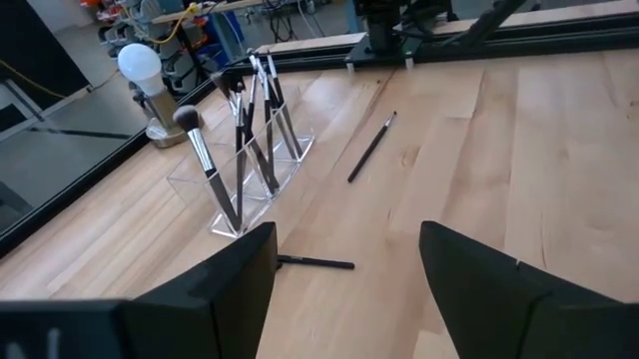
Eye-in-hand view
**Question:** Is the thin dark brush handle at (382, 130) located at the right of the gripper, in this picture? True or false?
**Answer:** True

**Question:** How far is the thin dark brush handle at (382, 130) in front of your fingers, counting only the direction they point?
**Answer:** 0.31 m

